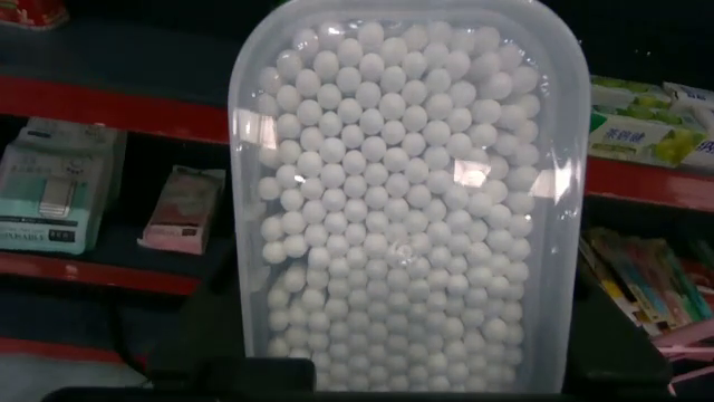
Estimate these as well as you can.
A grasp on the pink pack requires a jaw opening of about 12.0 cm.
The scene depth at the pink pack is 71.3 cm.
